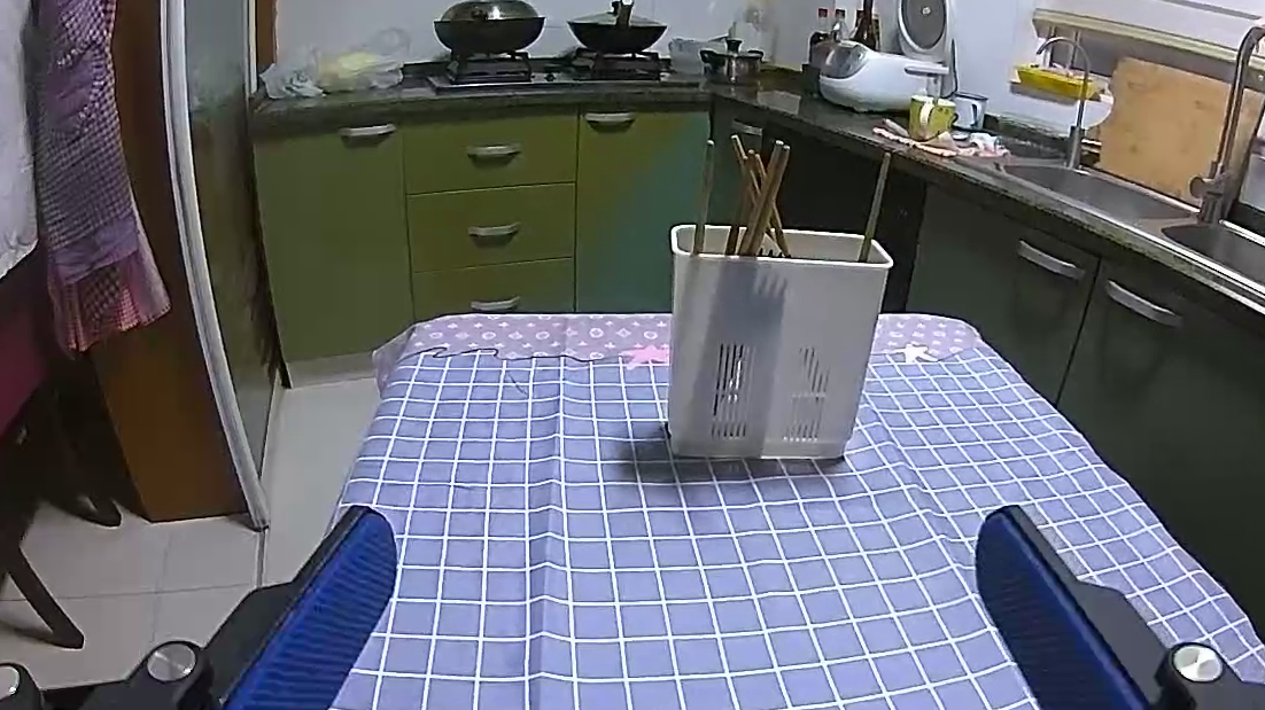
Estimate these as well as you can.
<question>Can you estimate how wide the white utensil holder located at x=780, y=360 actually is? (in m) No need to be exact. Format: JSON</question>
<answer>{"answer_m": 0.14}</answer>
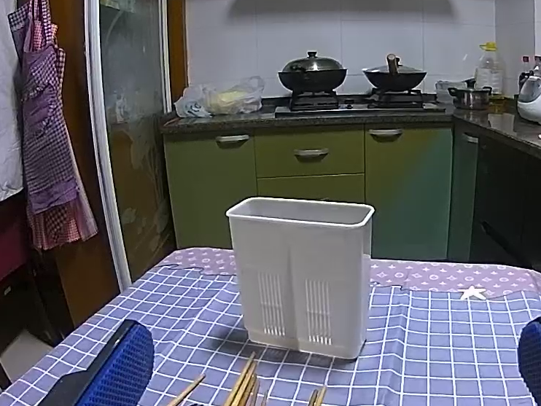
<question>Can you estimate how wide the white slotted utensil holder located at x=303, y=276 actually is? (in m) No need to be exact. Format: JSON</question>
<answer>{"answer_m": 0.14}</answer>
